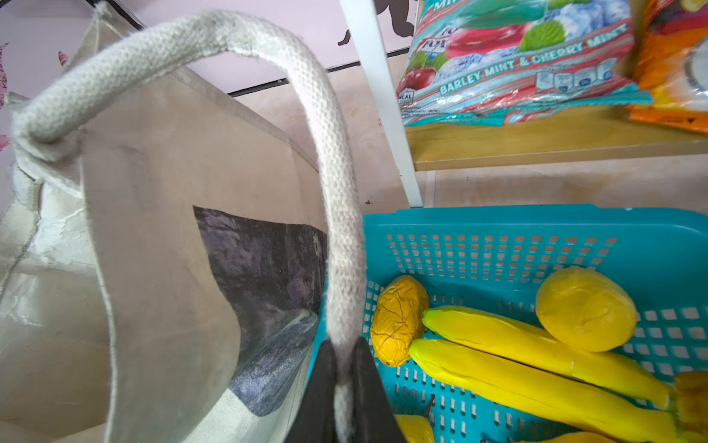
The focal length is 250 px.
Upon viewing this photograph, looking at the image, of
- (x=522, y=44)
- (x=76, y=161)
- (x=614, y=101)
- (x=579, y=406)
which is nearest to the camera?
(x=76, y=161)

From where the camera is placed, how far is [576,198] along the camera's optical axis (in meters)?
0.264

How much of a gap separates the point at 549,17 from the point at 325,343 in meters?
0.199

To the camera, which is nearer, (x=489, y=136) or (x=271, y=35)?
(x=271, y=35)

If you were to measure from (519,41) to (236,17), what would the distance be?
153 mm

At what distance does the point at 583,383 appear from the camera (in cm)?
19.2

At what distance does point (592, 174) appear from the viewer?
0.875ft

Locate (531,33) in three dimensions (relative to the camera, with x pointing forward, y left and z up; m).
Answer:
(0.141, -0.107, 0.095)

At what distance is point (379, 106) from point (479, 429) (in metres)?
0.275

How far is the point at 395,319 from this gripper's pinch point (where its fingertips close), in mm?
159

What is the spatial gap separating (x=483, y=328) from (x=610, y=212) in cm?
12.1

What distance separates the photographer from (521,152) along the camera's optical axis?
147mm

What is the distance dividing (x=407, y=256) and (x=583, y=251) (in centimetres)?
13.6

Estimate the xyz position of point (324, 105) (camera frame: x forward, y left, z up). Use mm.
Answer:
(81, 6, 32)

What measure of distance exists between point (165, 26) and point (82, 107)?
3.9 centimetres

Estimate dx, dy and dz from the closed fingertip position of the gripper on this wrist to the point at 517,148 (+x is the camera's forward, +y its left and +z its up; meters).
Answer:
(0.054, -0.106, 0.085)

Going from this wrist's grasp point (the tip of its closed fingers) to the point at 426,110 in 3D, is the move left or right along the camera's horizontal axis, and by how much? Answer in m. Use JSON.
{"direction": "right", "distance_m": 0.054}

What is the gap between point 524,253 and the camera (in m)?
0.206

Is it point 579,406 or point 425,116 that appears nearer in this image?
point 425,116

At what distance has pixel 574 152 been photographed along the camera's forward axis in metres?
0.137

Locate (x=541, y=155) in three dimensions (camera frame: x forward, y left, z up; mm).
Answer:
(144, -115, 30)

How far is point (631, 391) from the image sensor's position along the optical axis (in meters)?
0.175

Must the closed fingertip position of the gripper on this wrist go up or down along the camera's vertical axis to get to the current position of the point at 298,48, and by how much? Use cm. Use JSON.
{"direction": "up", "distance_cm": 9.9}

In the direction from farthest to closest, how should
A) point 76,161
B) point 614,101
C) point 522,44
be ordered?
point 522,44 → point 614,101 → point 76,161

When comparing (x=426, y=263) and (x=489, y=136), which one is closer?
(x=489, y=136)

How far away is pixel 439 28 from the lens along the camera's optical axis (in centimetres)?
17.7

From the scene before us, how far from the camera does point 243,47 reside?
0.264 feet
